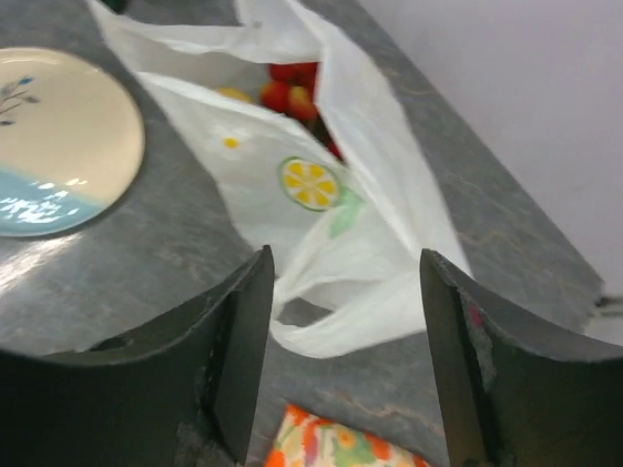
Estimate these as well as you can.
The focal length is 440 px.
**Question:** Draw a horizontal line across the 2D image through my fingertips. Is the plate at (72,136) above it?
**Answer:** Yes

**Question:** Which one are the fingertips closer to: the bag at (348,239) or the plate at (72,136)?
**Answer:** The bag

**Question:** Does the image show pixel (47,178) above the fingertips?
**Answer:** Yes

